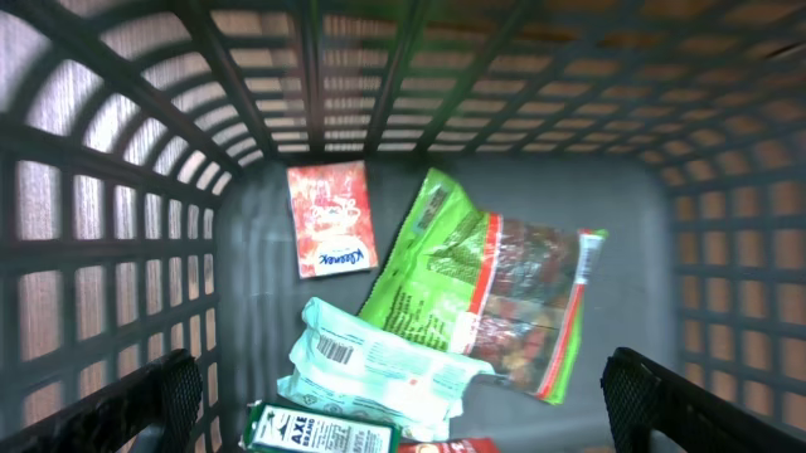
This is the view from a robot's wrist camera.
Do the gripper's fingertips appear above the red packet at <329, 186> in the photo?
no
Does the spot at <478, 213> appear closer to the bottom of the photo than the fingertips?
no
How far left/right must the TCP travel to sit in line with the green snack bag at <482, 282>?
0.057 meters right
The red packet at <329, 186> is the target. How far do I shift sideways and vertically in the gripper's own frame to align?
0.048 meters left / 0.021 meters down
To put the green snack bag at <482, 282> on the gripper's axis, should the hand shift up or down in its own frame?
down
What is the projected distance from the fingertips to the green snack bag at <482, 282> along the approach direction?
0.177 meters
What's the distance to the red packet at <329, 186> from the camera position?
0.267 meters
